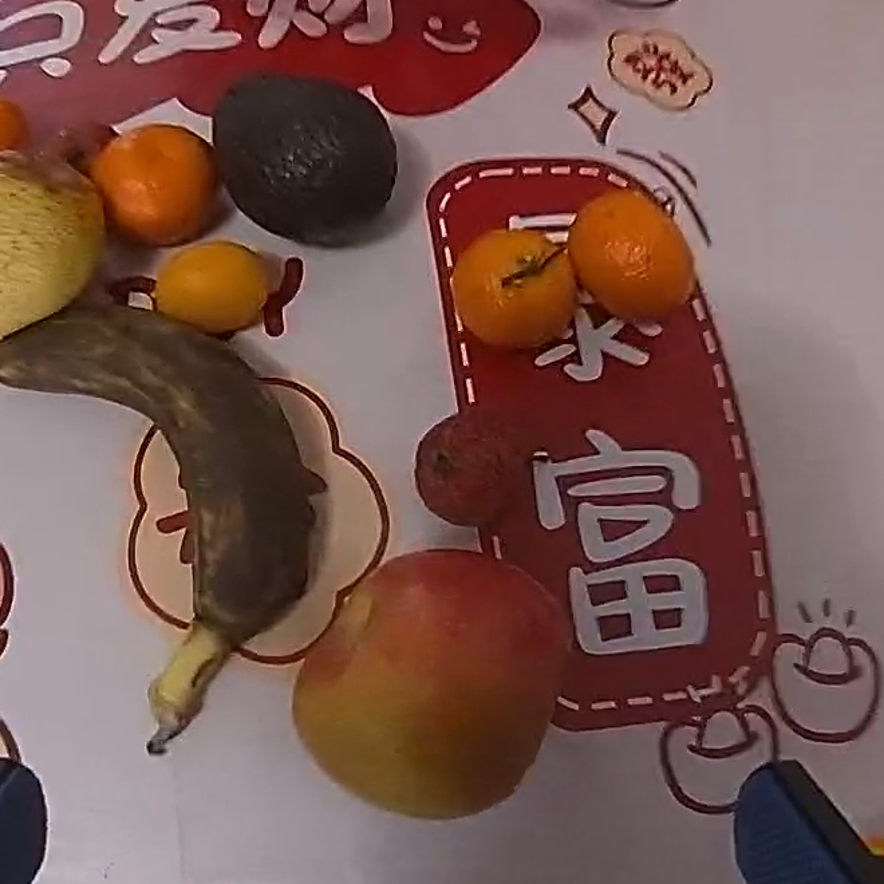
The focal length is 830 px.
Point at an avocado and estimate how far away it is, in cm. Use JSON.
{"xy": [307, 161], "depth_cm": 23.4}
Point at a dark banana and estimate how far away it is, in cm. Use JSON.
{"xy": [248, 481], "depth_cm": 22.5}
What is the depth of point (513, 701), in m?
0.182
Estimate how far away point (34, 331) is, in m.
0.245
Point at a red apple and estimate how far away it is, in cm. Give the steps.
Location: (426, 693)
Edges: (379, 805), (484, 554)
Size in the image = sqrt((484 - 379)^2 + (805 - 554)^2) = 272 px
True size ≈ 6.4 cm
Depth = focal length * true size / size in the image = 830 * 6.4 / 272 = 19.5 cm
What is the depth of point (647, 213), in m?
0.237
